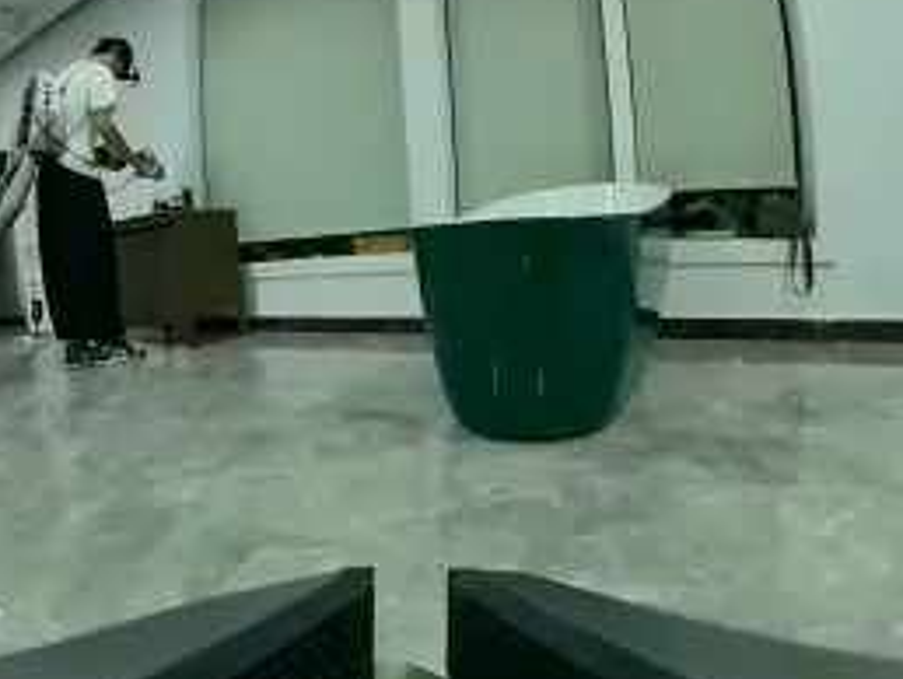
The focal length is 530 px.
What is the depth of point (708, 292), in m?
2.088
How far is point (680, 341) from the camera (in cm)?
213.3
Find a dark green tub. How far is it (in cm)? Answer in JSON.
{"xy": [533, 320], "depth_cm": 107.7}
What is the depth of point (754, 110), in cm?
203.0
